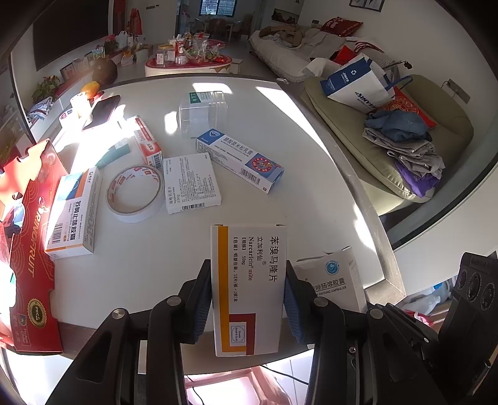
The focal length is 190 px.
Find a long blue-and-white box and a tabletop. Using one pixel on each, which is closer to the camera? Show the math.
Long blue-and-white box: at (241, 164), depth ≈ 26.2 cm
Tabletop: at (311, 150), depth ≈ 35.8 cm
Comparison: 26.2 < 35.8
Closer to the camera: long blue-and-white box
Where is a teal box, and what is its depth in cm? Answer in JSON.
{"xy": [114, 154], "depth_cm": 25.0}
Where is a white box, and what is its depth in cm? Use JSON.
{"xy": [335, 282], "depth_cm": 10.5}
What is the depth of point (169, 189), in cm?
23.1
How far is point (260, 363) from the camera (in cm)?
15.8
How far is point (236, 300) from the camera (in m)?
0.095
